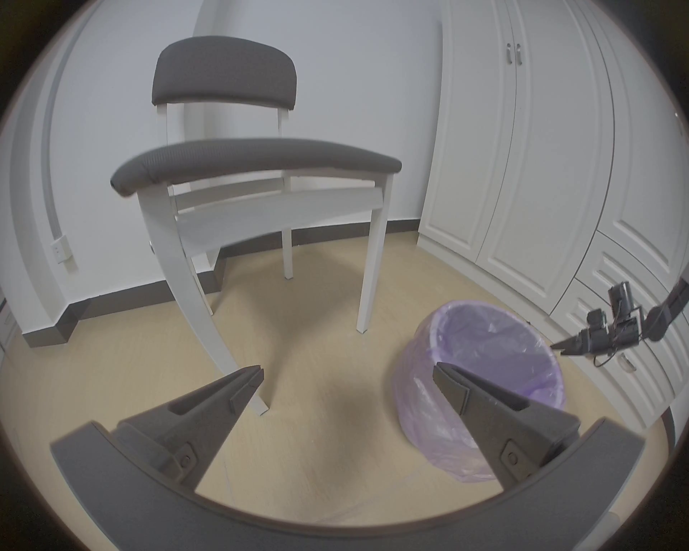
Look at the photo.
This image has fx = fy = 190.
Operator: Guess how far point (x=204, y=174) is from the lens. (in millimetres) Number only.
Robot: 102
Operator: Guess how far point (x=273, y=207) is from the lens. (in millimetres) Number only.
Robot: 177
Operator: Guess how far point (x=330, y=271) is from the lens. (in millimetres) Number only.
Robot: 789
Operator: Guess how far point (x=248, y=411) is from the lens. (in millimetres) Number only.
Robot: 309
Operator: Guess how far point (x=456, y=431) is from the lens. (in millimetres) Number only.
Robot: 145
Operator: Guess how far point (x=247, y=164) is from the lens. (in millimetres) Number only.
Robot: 120
